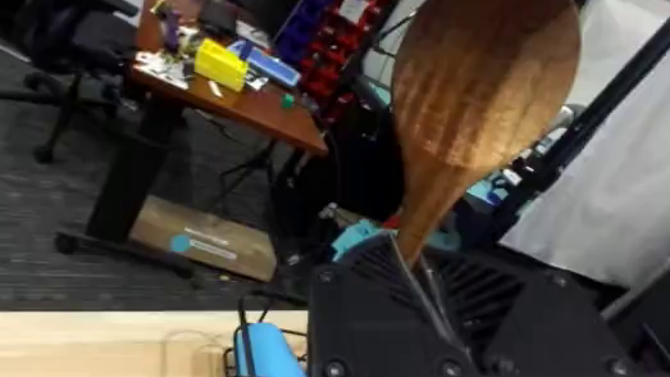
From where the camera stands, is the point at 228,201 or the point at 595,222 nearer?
the point at 595,222

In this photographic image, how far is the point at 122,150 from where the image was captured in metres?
1.471

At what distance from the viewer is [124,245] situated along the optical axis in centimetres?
167.7

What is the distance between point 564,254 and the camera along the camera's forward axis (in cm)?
173.4

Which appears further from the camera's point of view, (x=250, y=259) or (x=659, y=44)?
(x=250, y=259)

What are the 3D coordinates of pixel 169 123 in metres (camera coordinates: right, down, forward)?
(-0.521, -0.204, 1.449)

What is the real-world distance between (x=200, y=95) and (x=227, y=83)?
191 millimetres

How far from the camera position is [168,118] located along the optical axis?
1.435 meters

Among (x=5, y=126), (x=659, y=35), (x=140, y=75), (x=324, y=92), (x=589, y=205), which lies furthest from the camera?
(x=324, y=92)

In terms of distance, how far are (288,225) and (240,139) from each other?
92.0cm

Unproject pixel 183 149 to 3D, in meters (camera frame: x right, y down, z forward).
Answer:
(-0.875, -0.226, 2.659)

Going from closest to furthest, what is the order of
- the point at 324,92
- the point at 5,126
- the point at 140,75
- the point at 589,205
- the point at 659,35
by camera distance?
the point at 140,75 < the point at 659,35 < the point at 589,205 < the point at 5,126 < the point at 324,92

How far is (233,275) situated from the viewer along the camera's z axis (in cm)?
203.1

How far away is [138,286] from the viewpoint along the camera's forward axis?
1.684 metres

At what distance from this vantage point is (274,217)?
2.584 metres

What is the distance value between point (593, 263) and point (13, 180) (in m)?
2.236

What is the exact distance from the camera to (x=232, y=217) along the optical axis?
2.353m

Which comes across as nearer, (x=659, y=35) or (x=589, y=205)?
(x=659, y=35)

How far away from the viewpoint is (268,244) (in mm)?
2134

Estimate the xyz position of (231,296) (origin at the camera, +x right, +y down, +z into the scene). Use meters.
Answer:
(-0.436, 0.454, 1.915)

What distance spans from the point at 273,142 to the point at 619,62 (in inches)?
56.60

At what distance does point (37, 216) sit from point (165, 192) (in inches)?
24.34

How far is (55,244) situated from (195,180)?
3.001 feet
